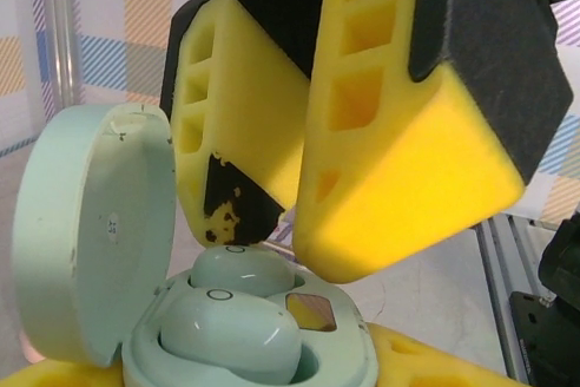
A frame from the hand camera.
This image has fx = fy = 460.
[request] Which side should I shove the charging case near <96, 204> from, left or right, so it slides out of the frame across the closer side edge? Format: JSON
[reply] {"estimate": "right"}
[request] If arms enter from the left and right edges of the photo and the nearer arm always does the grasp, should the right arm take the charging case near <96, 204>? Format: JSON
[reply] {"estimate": "no"}
